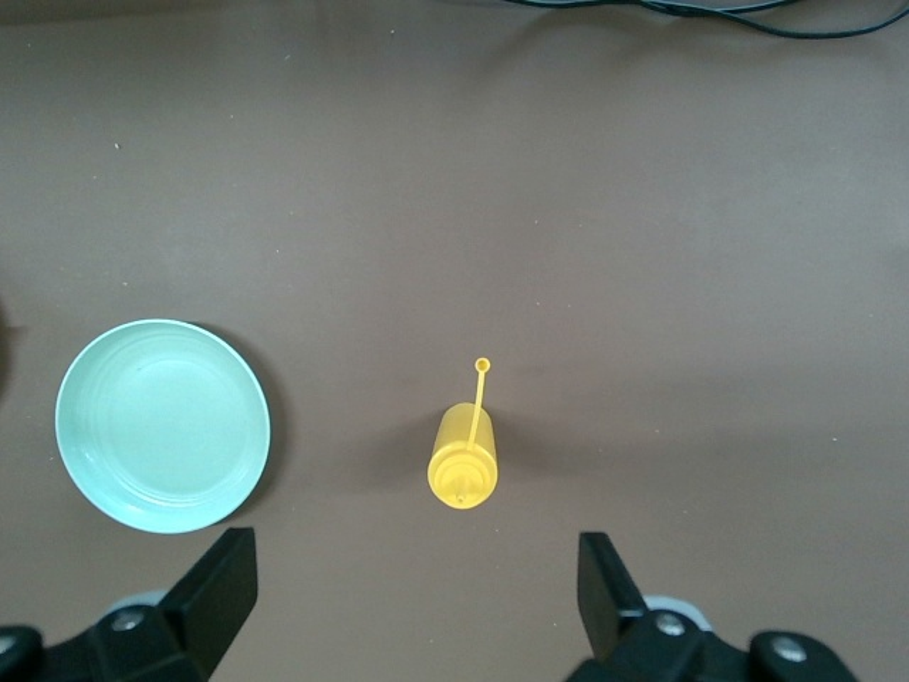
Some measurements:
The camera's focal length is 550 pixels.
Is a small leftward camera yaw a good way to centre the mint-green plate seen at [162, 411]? yes
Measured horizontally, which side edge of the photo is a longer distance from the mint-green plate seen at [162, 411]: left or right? right
